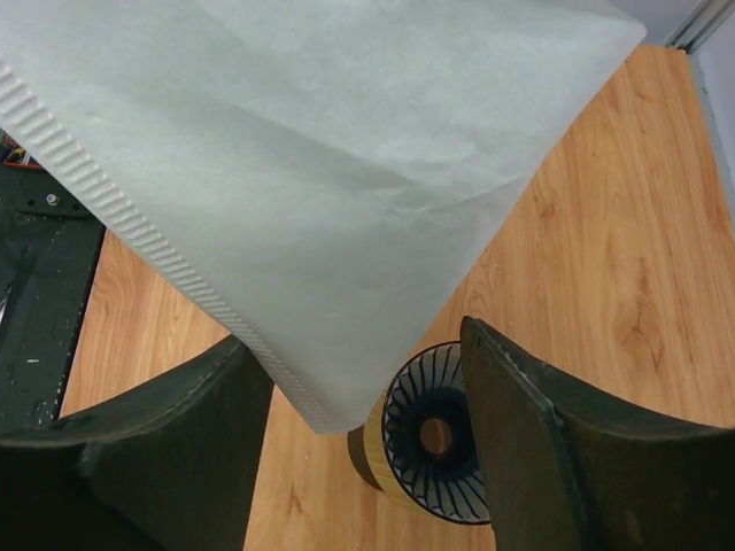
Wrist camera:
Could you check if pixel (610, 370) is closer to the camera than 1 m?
yes
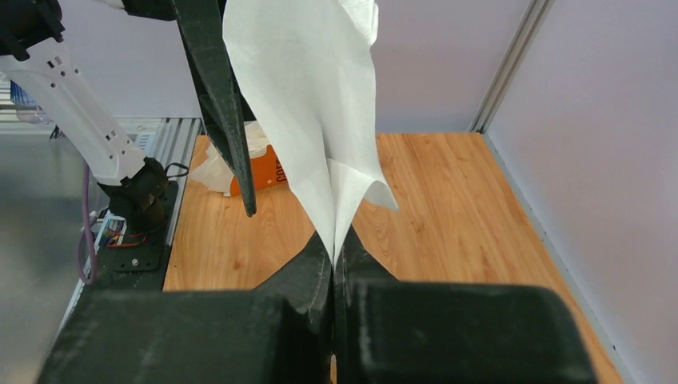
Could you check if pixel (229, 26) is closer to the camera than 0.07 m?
no
